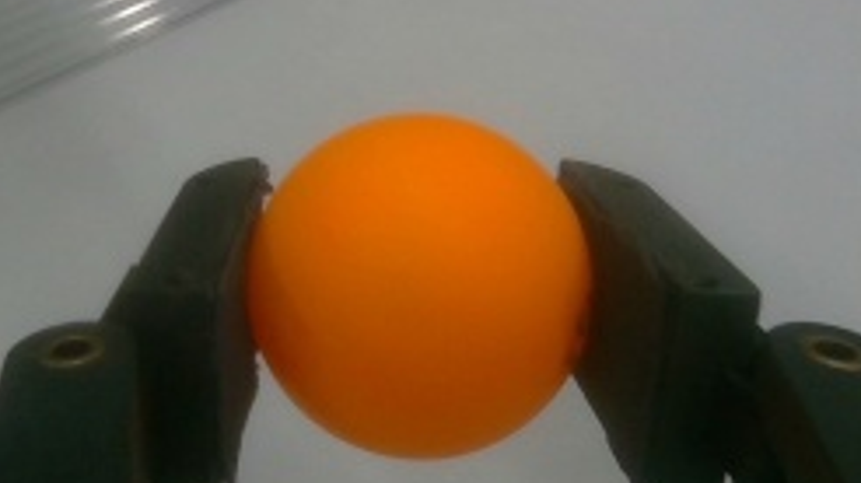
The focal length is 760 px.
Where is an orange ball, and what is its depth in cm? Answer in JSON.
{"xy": [418, 288], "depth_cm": 7.3}
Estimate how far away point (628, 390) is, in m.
0.076
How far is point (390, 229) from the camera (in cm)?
7.4
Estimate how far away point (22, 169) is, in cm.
24.0
